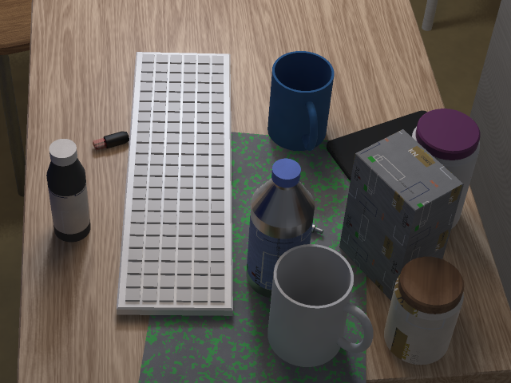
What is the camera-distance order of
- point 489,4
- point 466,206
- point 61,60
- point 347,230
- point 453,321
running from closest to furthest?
1. point 453,321
2. point 347,230
3. point 466,206
4. point 61,60
5. point 489,4

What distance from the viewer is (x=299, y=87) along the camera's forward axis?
4.660 ft

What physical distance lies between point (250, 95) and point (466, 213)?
1.100ft

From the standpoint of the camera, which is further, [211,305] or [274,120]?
[274,120]

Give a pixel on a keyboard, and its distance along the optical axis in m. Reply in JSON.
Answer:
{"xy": [178, 188], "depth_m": 1.330}

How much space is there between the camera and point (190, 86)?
144.9 centimetres

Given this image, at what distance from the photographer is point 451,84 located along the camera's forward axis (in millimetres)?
2851

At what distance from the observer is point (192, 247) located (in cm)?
127.0

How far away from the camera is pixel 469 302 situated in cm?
125.7

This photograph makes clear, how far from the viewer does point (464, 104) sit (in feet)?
9.19

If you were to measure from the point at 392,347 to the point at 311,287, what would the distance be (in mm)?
110

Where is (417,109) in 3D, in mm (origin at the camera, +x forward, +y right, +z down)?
(1468, 219, -111)

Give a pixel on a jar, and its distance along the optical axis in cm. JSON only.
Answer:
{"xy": [424, 310], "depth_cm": 112.1}

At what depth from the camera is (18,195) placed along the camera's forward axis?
99.30 inches

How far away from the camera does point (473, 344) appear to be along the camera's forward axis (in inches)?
47.95

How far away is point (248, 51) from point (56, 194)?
423mm

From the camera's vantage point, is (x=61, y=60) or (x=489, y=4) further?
(x=489, y=4)

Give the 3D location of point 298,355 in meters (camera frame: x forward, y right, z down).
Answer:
(1.170, 0.046, 0.177)

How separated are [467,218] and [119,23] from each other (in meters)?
0.57
